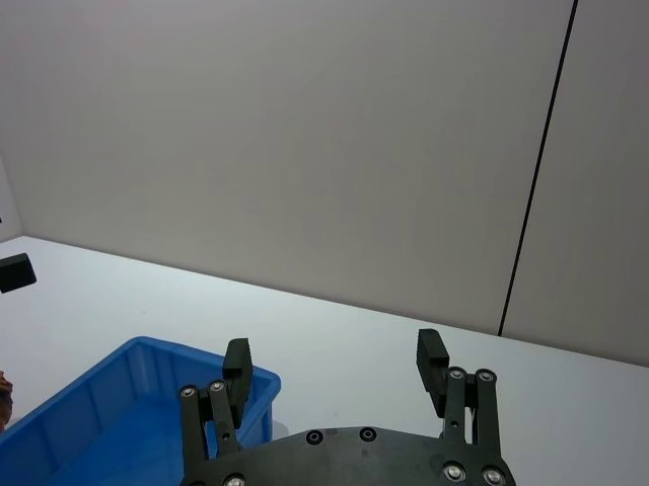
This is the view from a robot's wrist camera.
How far is the box near x=102, y=405 from where the picture was taken, in mm? No need to be exact.
389 millimetres
How far is the point at x=542, y=190 from where the picture was taken, in mm? No need to be exact.
484 millimetres
How far is the point at x=537, y=460 from where the picture was taken, in mm? No need to be exact.
385 millimetres
How far is the point at x=464, y=251 from where the picture was taken, in mm? No need to be exact.
546 millimetres
How far is the point at x=296, y=143 from where the picture was taken, in mm? No need to be exact.
577 millimetres
How far is the point at x=566, y=449 from where the picture was taken, in mm? No need to be exact.
395 millimetres
Depth estimate for the point at x=545, y=302, please. [mm] No need to be exact.
531 millimetres
